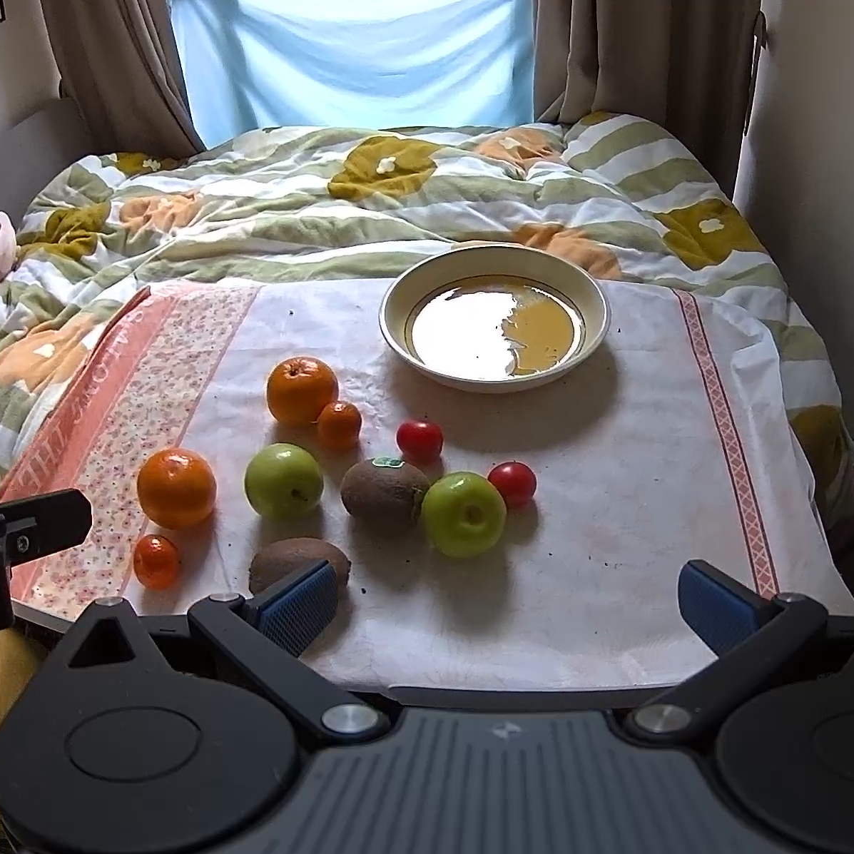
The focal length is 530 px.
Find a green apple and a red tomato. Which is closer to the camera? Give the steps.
Green apple: at (462, 510), depth: about 31.3 cm
Red tomato: at (514, 478), depth: about 35.3 cm
Depths: 31.3 < 35.3
Closer: green apple
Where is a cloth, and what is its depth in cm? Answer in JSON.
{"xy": [673, 63], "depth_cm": 113.0}
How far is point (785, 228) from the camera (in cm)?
111.6
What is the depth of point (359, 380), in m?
0.44
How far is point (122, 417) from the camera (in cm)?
41.6
